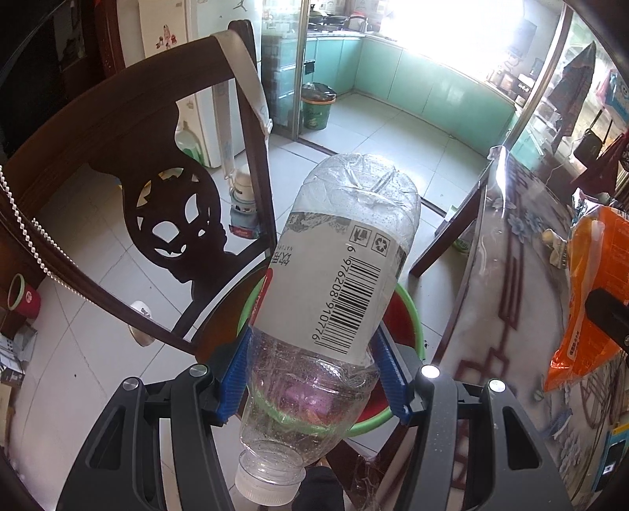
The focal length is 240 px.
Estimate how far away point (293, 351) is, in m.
0.08
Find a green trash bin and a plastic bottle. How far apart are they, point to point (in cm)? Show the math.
Green trash bin: at (317, 98), depth ≈ 144.6 cm
Plastic bottle: at (352, 222), depth ≈ 8.7 cm
Gap in the image plane ≈ 118.5 cm
Depth gap = 144.6 − 8.7 = 135.9 cm
Distance = √(gap in the image plane² + depth gap²) = √(118.5² + 135.9²) = 180.3 cm
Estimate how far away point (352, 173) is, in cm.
9.5
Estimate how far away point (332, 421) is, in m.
0.09
